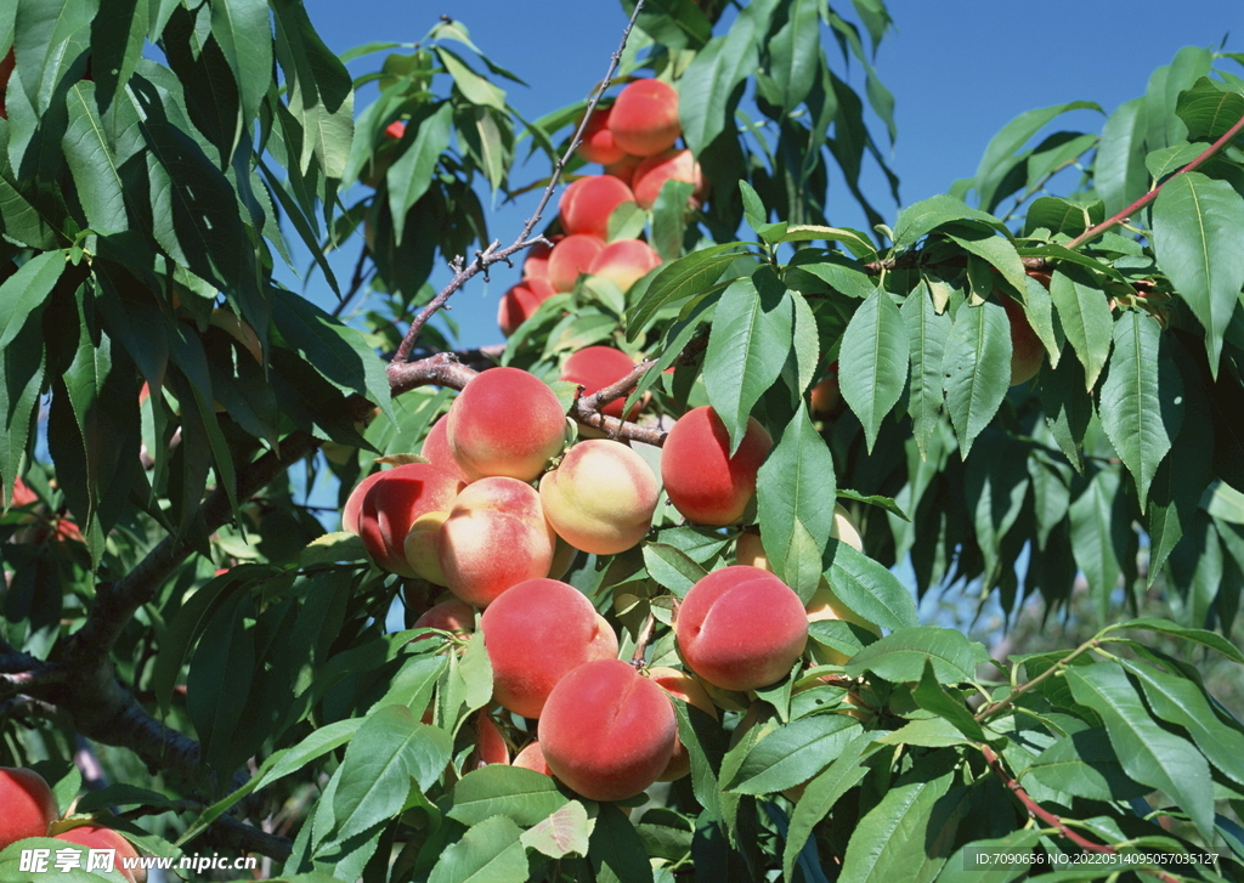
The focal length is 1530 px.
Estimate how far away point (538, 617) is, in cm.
84.6
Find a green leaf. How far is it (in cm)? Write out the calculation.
Location: (1140, 400)
Edges: (1137, 312), (1142, 511)
Apparent span = sqrt((1142 - 1137)^2 + (511 - 312)^2) = 199 px
Physical span: about 11.2 cm
Depth = focal length * physical span / apparent span = 1530 * 11.2 / 199 = 86.1 cm
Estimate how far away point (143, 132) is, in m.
0.801
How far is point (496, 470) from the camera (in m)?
0.953
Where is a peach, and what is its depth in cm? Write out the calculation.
Location: (608, 730)
Edges: (589, 662), (625, 798)
Apparent span = sqrt((625 - 589)^2 + (798 - 662)^2) = 141 px
Physical span: about 7.4 cm
Depth = focal length * physical span / apparent span = 1530 * 7.4 / 141 = 80.3 cm
